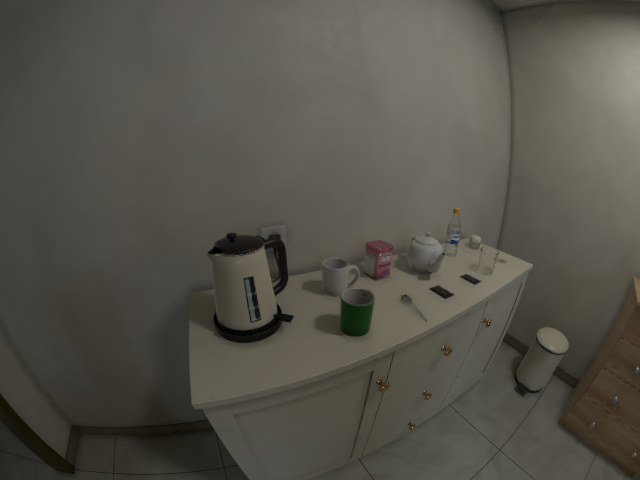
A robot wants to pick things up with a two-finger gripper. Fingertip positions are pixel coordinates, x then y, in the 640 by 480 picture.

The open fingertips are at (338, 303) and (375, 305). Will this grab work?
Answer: Yes

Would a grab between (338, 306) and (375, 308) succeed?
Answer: Yes

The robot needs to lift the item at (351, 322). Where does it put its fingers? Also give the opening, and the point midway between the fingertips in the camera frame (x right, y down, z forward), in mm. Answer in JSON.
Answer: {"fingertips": [[338, 305], [375, 308]], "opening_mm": 90, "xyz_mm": [87, 158, 576]}

